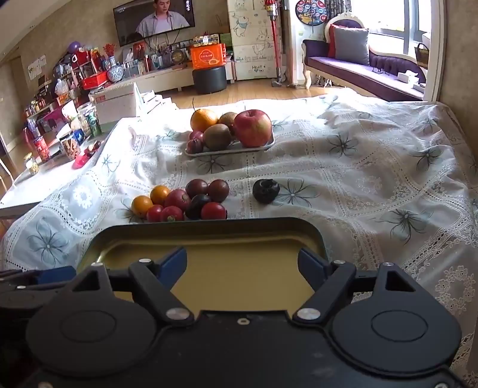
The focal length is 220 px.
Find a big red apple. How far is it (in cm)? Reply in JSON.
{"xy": [253, 126], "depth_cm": 39.6}
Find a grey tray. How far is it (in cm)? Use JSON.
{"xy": [236, 147], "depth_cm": 45.1}
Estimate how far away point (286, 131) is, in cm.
46.7
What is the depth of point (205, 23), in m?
2.43
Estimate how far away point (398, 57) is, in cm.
126.7
